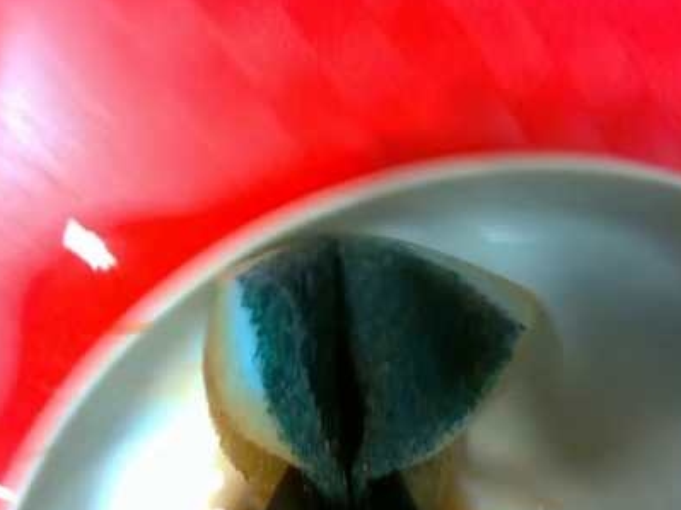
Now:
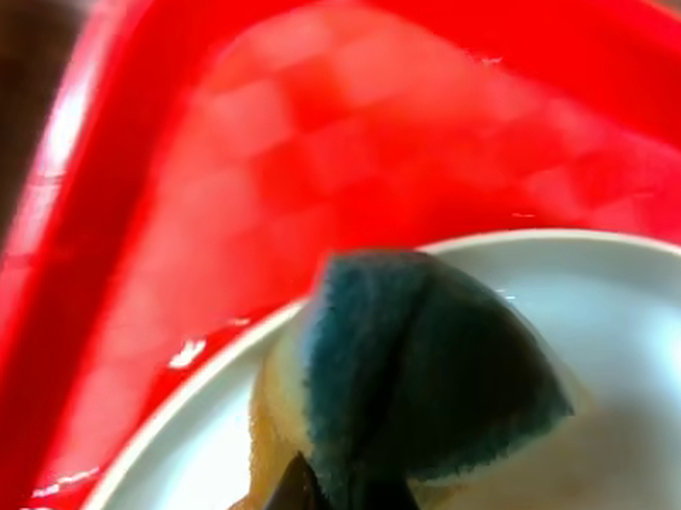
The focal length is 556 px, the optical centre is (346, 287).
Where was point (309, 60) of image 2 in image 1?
out of view
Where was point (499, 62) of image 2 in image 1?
out of view
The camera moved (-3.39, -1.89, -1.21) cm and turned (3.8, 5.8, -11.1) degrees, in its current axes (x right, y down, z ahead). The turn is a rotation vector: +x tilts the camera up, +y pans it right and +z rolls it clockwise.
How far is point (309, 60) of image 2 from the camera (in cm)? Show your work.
Same point in image 1: out of view, so can't triangulate
Depth by eye ≈ 10.6 cm
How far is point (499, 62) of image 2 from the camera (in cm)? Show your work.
Same point in image 1: out of view, so can't triangulate
Depth by eye ≈ 11.2 cm
